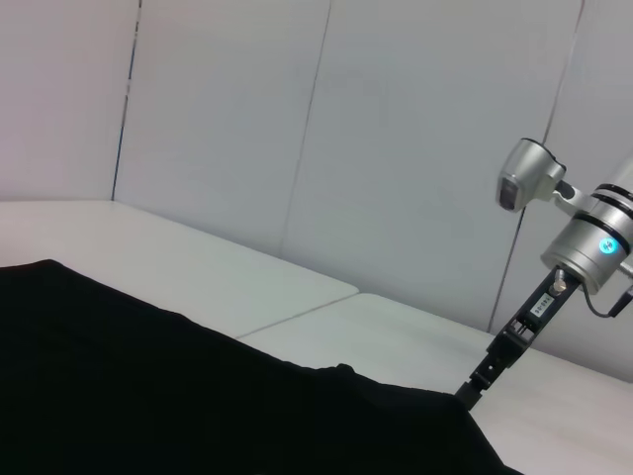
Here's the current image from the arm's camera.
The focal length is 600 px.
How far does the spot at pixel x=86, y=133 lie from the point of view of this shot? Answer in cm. Depth: 107cm.
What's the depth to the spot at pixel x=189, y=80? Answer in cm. It's 106cm away.
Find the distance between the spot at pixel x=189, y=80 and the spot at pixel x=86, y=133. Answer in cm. Roughly 21cm.
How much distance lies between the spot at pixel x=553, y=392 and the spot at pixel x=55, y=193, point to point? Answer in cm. It's about 85cm.
